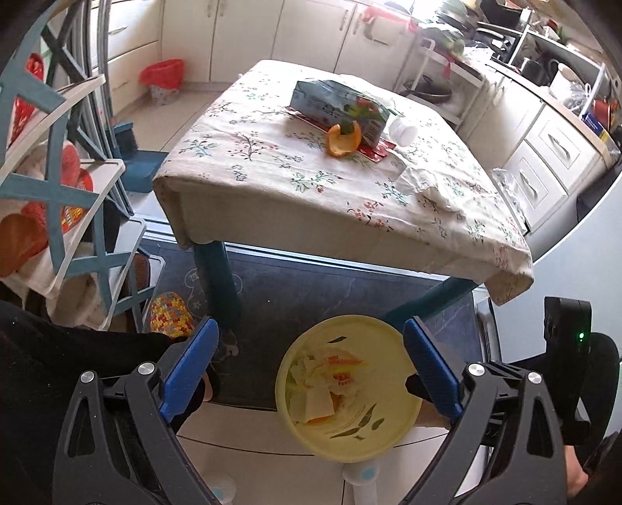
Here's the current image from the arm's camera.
Does the camera see the surface at (144, 129) from a shorter distance than the surface at (209, 201)?
=> No.
The surface at (402, 360) is how far from the camera?
=> 33.7 centimetres.
Along the viewing direction, how far away is the surface at (200, 68)?
=> 103.4 centimetres.
I'm checking: the surface at (353, 364) further than 20 centimetres from the camera?
=> Yes.
the depth at the surface at (512, 222)?
=> 28.4 centimetres.
